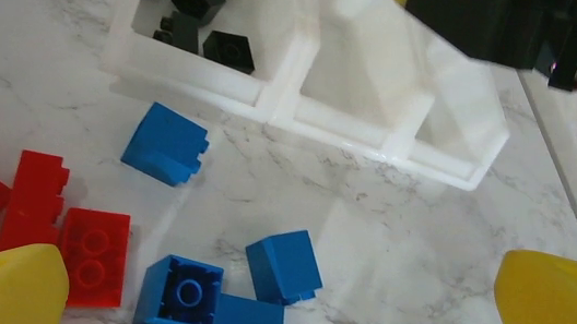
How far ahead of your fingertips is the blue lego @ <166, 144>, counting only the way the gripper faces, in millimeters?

about 150 mm

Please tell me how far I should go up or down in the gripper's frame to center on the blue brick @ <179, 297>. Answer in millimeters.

down: 101 mm

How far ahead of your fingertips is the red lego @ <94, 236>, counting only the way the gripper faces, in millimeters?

about 97 mm

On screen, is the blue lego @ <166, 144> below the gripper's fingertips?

no

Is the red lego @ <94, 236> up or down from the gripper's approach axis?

down

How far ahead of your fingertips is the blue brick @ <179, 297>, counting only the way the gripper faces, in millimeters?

about 76 mm

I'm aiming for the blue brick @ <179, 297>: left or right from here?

left

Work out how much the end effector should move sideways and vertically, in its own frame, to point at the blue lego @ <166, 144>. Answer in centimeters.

left: 6.9 cm and down: 5.7 cm

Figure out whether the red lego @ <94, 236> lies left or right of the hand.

left

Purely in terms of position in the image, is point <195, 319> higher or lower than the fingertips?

lower

